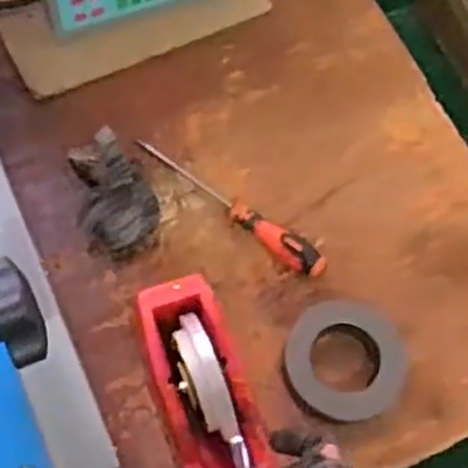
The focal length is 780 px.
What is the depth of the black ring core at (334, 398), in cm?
69.9
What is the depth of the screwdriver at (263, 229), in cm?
75.3
